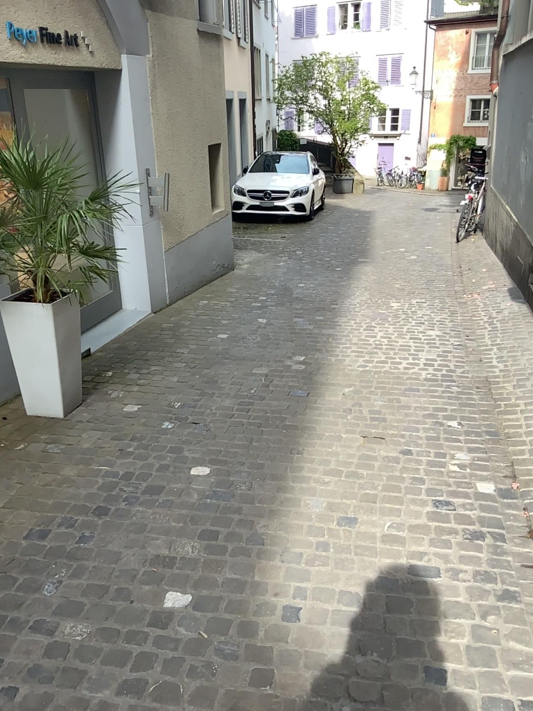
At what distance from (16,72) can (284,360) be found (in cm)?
267

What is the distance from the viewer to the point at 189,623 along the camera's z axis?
7.11ft

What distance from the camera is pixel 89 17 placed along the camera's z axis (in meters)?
4.68

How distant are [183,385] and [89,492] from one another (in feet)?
4.45

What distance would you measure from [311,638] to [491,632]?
0.59m

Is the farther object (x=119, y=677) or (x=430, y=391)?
(x=430, y=391)

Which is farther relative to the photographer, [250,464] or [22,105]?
[22,105]

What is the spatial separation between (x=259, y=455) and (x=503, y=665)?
1.58 meters

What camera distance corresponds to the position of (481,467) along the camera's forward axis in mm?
3208

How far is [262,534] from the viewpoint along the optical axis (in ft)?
8.73

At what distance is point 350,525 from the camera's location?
272 cm

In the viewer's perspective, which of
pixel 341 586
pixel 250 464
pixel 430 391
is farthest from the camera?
pixel 430 391

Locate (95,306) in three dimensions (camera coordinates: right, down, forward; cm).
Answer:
(-131, -38, 495)

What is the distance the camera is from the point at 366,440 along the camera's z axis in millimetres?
3483

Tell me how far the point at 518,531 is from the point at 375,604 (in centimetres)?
79

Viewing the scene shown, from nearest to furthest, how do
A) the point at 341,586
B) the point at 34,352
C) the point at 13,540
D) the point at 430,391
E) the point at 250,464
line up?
1. the point at 341,586
2. the point at 13,540
3. the point at 250,464
4. the point at 34,352
5. the point at 430,391

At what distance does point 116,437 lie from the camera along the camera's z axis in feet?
11.5

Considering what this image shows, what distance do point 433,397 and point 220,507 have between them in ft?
5.78

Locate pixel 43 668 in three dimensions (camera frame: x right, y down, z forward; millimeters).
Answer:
(-680, 955, 1971)

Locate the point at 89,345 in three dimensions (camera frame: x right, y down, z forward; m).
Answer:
(-1.32, -0.07, 4.83)

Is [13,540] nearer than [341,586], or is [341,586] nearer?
[341,586]

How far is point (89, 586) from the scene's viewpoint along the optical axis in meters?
2.34

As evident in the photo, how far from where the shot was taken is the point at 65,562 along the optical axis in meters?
2.47
